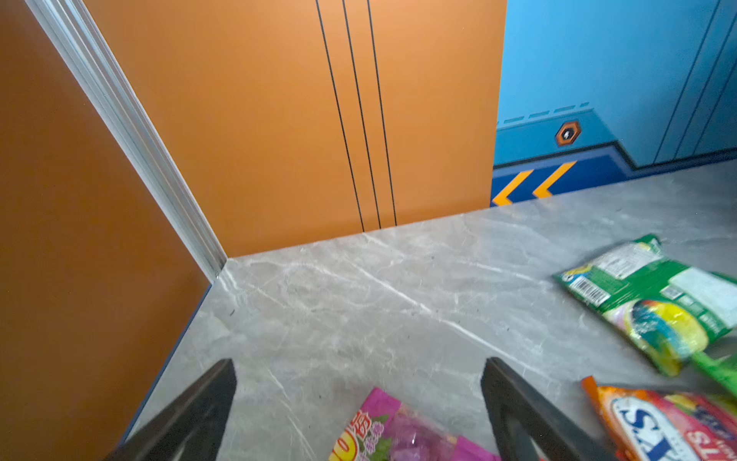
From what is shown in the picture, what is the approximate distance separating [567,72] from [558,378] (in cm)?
44.6

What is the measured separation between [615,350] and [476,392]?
16.2 cm

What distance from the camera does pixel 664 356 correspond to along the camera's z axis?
260 millimetres

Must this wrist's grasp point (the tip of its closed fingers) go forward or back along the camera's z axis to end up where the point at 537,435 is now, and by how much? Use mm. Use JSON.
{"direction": "back", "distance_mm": 24}

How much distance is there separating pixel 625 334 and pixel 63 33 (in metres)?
0.79

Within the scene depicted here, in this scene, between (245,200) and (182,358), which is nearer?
(182,358)

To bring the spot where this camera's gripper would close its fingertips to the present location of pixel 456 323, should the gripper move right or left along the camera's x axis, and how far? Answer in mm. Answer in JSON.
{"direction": "right", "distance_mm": 131}

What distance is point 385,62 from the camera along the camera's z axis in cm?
41.5

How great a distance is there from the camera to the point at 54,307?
0.30 meters

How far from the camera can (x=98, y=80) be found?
38.7 centimetres

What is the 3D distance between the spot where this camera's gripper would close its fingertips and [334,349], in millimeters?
278

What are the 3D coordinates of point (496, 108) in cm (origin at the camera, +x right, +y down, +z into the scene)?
(24.3, -19.5, 45.6)

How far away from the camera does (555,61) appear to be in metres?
0.42

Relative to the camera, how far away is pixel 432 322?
0.35 meters

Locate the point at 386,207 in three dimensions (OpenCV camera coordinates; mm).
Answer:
(58, -37, 550)

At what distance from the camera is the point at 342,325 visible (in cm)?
37.8

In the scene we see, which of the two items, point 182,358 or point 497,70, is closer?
point 182,358

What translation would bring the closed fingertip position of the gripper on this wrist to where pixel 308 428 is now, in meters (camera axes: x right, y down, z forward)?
(-0.054, 0.156, 0.187)

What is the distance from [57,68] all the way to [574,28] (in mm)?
750

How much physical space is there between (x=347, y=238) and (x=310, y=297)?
6.07 inches

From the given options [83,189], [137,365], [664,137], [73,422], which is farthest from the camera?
[664,137]

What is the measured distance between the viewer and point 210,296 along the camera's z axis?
1.599ft

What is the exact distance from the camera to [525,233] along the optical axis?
0.45m

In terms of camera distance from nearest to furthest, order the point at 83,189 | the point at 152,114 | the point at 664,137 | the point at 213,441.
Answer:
the point at 213,441 < the point at 83,189 < the point at 152,114 < the point at 664,137

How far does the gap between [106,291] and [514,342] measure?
549 mm

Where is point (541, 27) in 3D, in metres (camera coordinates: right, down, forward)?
(0.283, -0.288, 0.400)

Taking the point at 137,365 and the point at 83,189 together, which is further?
the point at 137,365
